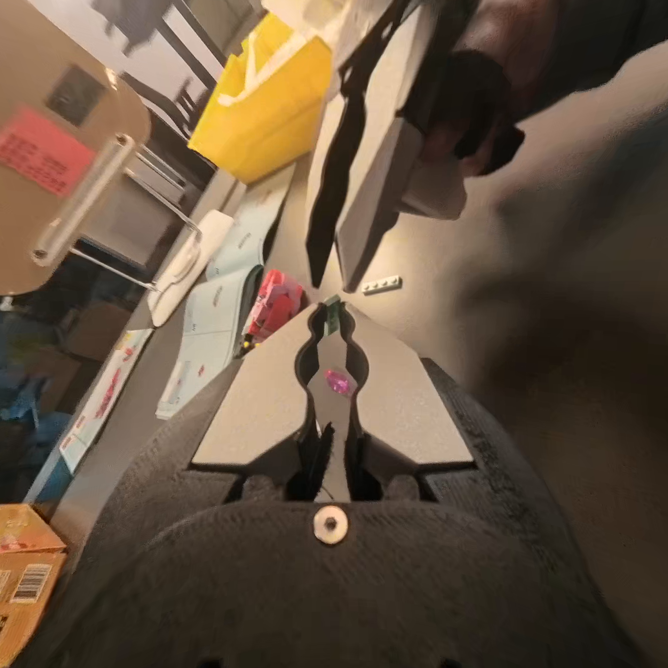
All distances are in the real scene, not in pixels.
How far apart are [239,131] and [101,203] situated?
0.733ft

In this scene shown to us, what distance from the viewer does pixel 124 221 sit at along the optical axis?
3.398 m

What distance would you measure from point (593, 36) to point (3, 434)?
4.570 meters

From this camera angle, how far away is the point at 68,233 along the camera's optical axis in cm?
38.2

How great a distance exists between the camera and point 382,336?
10.7 centimetres

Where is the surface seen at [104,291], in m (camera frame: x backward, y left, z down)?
(-3.485, 2.849, -0.534)

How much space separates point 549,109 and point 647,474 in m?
0.238

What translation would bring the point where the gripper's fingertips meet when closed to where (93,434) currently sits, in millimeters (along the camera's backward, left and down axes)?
(-278, 370, 169)

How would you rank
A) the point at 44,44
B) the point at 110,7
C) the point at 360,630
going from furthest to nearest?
the point at 110,7
the point at 44,44
the point at 360,630

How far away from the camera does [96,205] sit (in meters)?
0.395

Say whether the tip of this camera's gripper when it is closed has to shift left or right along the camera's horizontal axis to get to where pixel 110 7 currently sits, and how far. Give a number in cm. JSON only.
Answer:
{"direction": "left", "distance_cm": 134.0}

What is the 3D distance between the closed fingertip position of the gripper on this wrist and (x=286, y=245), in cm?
21.8

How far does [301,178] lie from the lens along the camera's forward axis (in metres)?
0.394

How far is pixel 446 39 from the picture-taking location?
9.4cm

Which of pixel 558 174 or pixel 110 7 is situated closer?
pixel 558 174

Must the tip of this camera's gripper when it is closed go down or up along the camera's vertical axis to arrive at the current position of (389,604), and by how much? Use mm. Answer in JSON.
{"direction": "down", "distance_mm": 55}

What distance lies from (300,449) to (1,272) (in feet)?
1.739

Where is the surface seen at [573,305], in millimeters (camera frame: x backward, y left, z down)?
(-144, -124, -15)

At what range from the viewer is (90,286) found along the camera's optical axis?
344.5 centimetres

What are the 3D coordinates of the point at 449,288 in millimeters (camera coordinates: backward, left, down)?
(-190, -78, -30)

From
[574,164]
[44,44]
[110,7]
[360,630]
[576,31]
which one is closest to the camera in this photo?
[360,630]

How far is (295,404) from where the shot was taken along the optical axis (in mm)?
79

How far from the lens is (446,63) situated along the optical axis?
97mm

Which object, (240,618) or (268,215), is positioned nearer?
(240,618)

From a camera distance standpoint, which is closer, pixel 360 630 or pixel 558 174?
pixel 360 630

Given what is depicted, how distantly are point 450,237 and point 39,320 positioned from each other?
4576 mm

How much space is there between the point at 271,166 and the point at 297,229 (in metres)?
0.194
